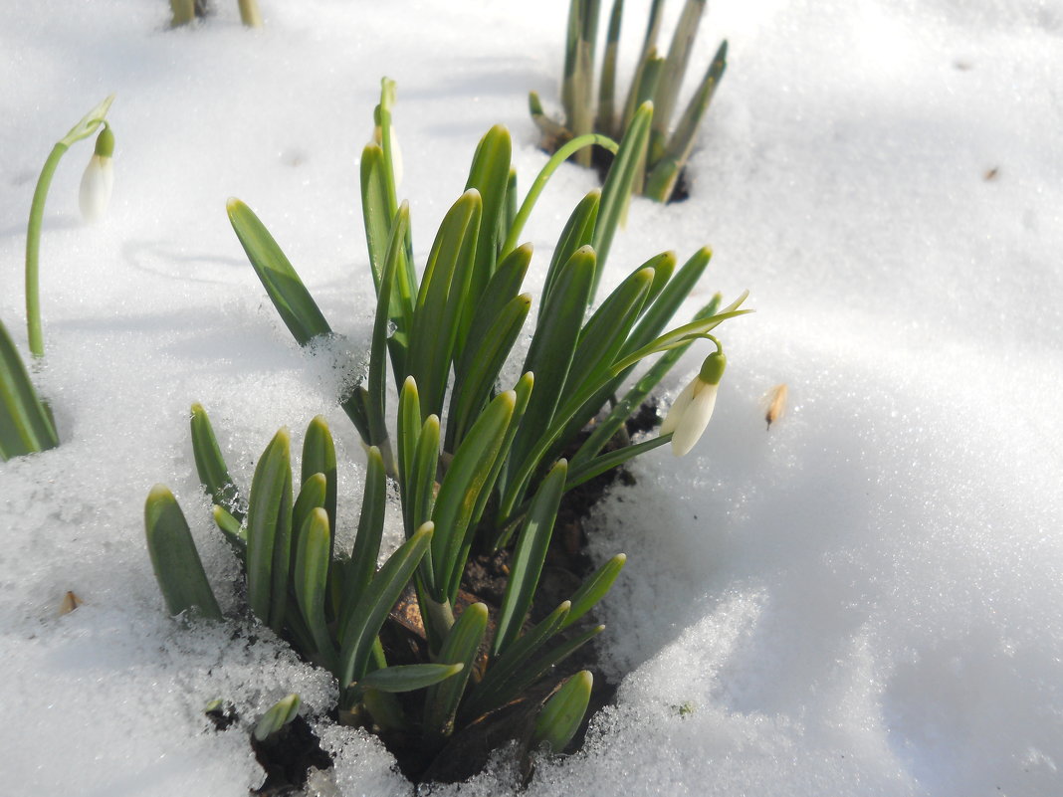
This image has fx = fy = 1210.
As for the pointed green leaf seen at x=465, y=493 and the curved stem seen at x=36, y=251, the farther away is the curved stem.
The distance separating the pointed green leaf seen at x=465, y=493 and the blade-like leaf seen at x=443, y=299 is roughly 41 millimeters.
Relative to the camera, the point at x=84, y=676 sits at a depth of 229 millimeters.
